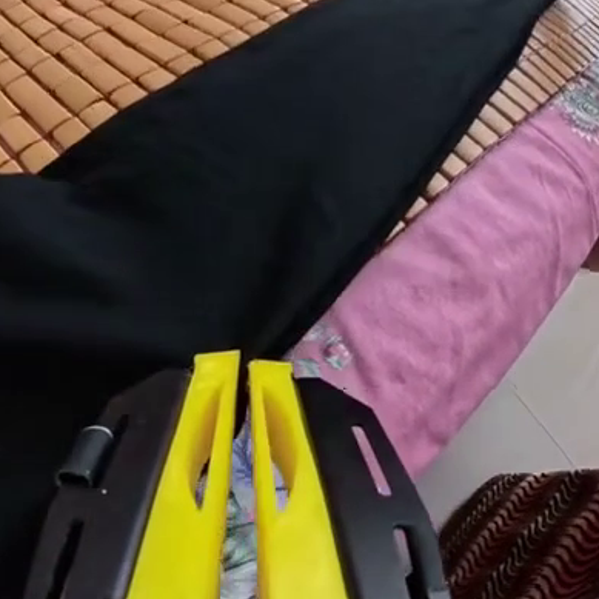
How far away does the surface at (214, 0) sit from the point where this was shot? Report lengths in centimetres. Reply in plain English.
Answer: Along the camera's viewing axis, the surface at (214, 0) is 36.2 cm out.
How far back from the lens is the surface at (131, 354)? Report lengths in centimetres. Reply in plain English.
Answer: The camera is separated from the surface at (131, 354) by 21.5 cm.
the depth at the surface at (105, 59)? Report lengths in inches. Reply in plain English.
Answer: The surface at (105, 59) sits 12.4 in from the camera.
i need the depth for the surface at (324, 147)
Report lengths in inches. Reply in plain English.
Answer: The distance from the camera to the surface at (324, 147) is 11.4 in.
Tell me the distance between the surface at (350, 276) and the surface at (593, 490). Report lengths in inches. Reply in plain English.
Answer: Between the surface at (350, 276) and the surface at (593, 490), the distance is 20.0 in.
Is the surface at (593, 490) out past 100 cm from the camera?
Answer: No.
